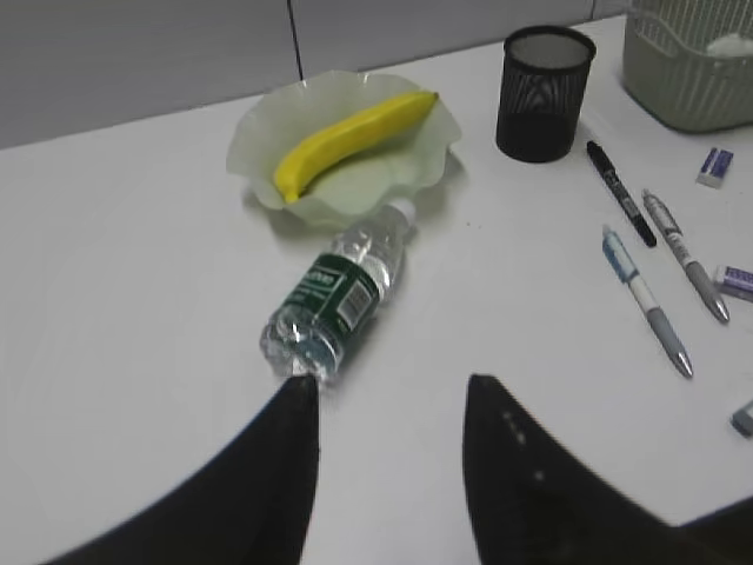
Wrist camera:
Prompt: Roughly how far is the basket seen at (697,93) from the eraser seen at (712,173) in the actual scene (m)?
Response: It's about 0.076 metres.

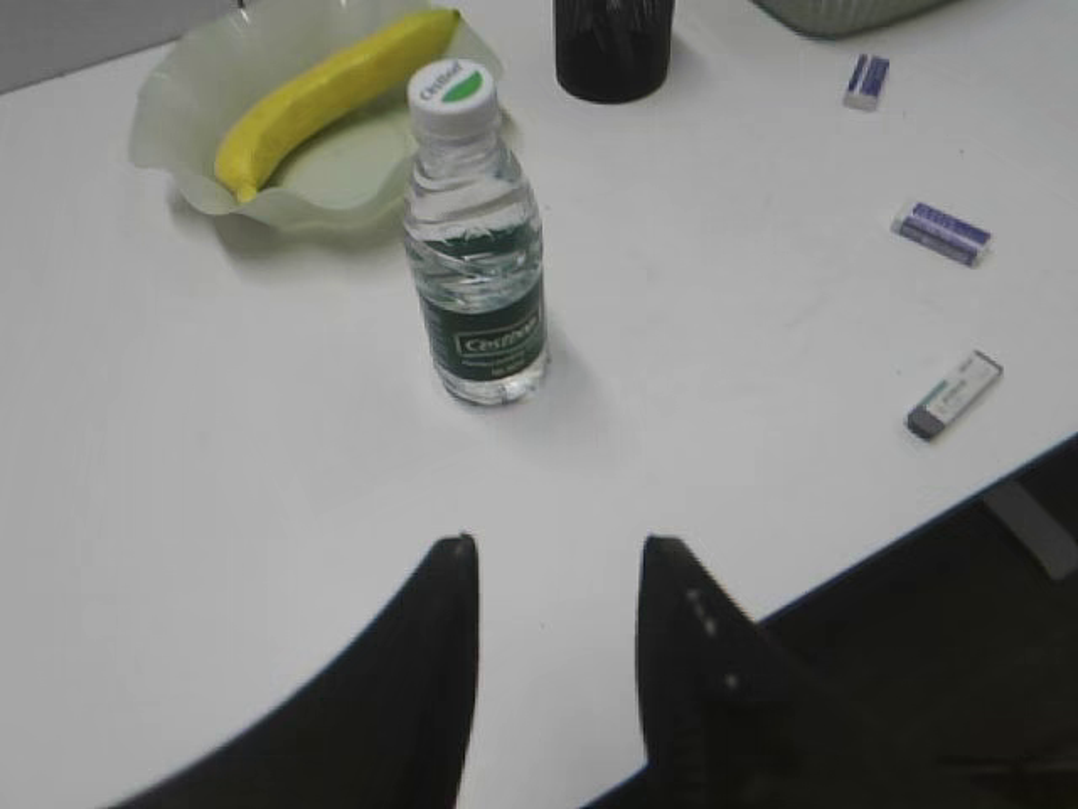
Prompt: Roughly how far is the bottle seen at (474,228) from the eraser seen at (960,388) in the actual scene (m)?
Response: It's about 0.248 metres.

